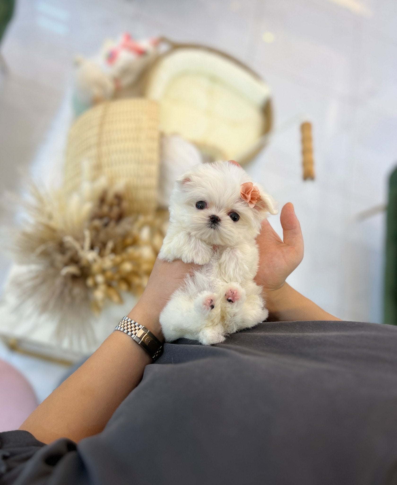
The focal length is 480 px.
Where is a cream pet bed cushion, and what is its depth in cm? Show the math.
Pixel: (209, 101)
Edge pixels: (156, 64), (260, 137)
Apparent span = sqrt((260 - 156)**2 + (137 - 64)**2) = 127 px
Physical span ~ 36.5 cm
Distance from the camera = focal length * physical span / apparent span = 480 * 36.5 / 127 = 138.0 cm
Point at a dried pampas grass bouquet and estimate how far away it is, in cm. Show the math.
Pixel: (81, 251)
Edge pixels: (16, 295), (167, 211)
Apparent span = sqrt((167 - 16)**2 + (295 - 211)**2) = 173 px
Physical span ~ 33.8 cm
Distance from the camera = focal length * physical span / apparent span = 480 * 33.8 / 173 = 93.8 cm
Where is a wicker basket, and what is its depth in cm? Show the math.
Pixel: (190, 117)
Edge pixels: (157, 59), (263, 147)
Apparent span = sqrt((263 - 157)**2 + (147 - 59)**2) = 138 px
Physical span ~ 38.5 cm
Distance from the camera = focal length * physical span / apparent span = 480 * 38.5 / 138 = 133.9 cm
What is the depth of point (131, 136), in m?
1.03
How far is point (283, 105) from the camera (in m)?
1.71
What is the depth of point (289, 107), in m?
1.72
